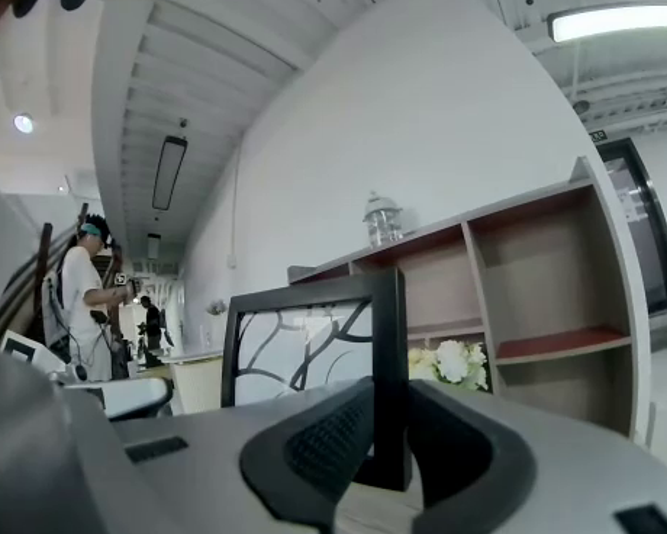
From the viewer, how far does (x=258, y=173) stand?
1558 millimetres

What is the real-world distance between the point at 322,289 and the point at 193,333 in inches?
153.42

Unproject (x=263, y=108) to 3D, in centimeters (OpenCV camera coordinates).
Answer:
(-70.6, -143.8, 181.4)

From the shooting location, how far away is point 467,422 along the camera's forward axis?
0.055 metres

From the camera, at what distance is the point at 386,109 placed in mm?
723

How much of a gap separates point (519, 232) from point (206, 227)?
10.384ft

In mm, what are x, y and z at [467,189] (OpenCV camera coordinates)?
(342, -212, 487)

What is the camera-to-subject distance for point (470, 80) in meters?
0.480

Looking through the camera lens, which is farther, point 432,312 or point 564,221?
point 432,312

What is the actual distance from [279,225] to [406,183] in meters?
0.780

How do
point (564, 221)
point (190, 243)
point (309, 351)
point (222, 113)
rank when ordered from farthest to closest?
point (190, 243)
point (222, 113)
point (564, 221)
point (309, 351)

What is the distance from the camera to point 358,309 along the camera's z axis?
121 mm

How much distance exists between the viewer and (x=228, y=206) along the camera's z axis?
80.81 inches

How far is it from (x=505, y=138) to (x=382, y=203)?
379 mm

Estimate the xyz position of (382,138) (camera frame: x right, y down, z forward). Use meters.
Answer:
(0.157, -0.471, 0.725)

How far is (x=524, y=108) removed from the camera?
367mm

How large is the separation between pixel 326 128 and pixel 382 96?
0.325 m

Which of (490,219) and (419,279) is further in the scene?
(419,279)

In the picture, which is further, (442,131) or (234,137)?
(234,137)

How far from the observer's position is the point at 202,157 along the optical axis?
233.7 centimetres

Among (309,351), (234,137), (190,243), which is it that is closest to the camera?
(309,351)

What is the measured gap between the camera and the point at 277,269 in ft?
3.890

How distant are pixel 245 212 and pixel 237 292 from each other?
59.3cm
